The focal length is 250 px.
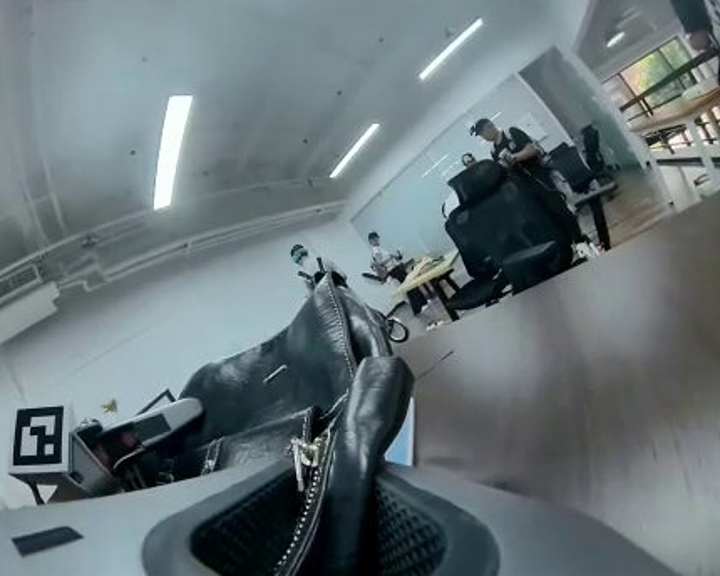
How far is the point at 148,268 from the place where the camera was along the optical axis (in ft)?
9.250

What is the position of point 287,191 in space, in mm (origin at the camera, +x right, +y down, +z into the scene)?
(-1436, -2000, 4993)

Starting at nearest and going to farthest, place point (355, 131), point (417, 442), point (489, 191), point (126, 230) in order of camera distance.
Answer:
point (417, 442) → point (489, 191) → point (126, 230) → point (355, 131)

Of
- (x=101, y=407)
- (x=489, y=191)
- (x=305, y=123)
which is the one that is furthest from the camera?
(x=305, y=123)

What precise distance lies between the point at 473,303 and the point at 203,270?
3472mm

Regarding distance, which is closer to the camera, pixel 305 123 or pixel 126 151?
pixel 126 151

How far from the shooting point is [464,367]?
0.427 meters

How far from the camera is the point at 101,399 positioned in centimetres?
176.7

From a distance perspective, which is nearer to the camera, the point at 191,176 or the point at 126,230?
the point at 126,230

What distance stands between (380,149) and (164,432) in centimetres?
575.3

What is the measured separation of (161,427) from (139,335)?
3.350 metres

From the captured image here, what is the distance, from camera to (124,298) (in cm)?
244.7

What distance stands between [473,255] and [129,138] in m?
3.603

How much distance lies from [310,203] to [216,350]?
3597 mm

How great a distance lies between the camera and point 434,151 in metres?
4.566

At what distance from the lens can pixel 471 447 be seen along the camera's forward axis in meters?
0.250

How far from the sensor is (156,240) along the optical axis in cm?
288.5

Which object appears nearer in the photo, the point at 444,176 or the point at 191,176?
the point at 191,176

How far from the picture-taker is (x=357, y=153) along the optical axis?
208.65 inches

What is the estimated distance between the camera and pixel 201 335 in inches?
113.11

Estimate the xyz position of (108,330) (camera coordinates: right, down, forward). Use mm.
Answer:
(-3003, 385, 2150)

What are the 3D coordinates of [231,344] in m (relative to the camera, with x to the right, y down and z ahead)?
(-1.718, 0.719, 3.065)

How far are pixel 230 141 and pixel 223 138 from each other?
0.153 m
